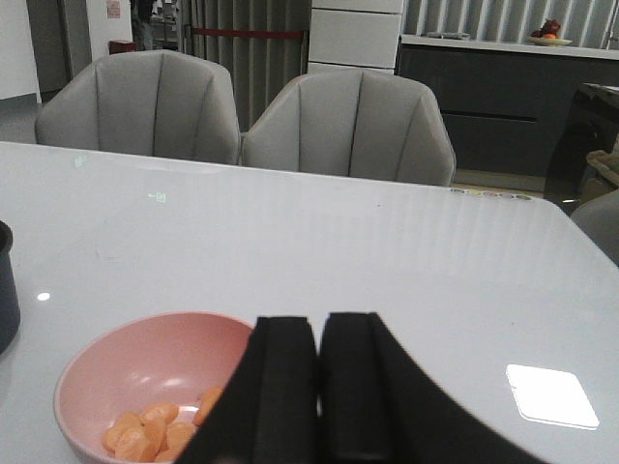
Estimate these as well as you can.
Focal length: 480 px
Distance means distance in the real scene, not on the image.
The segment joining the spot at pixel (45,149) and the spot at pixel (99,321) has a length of 62.5 centimetres.
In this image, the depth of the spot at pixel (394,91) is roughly 112.7 centimetres.
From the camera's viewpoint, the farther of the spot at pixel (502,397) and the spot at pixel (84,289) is the spot at pixel (84,289).
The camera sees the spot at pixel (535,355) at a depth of 43.6 centimetres.
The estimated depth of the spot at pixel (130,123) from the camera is 120.7 centimetres.
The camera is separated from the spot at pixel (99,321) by 43.8 centimetres.
